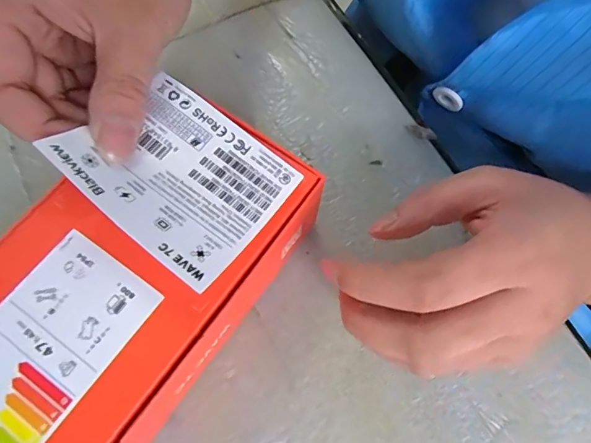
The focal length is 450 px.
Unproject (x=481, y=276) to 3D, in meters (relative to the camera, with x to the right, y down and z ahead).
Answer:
(0.065, 0.019, 0.155)

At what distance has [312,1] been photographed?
12.06 inches

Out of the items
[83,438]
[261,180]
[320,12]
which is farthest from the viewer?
[320,12]

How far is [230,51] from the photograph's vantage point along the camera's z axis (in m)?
0.287

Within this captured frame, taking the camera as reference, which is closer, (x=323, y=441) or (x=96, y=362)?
(x=96, y=362)

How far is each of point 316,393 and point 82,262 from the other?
12.4 cm

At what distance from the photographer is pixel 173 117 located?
0.189 meters

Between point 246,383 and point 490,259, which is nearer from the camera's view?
point 490,259

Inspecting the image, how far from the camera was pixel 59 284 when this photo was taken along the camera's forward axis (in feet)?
0.564

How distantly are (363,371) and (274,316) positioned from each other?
0.171 feet

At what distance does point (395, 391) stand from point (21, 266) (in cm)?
17.5

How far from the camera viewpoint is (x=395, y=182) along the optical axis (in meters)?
0.256

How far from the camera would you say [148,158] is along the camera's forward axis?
0.181 m

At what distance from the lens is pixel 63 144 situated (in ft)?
0.531

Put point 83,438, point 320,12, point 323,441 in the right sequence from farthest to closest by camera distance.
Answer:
point 320,12 → point 323,441 → point 83,438

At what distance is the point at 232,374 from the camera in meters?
0.219

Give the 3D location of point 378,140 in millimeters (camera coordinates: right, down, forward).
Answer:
(50, -49, 268)

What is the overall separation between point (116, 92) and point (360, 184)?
0.139 meters

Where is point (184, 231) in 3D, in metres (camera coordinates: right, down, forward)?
(-0.042, 0.004, 0.167)

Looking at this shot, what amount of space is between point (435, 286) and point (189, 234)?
0.091 m

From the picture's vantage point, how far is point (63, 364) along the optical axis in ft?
0.531

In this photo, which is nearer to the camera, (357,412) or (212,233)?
(212,233)
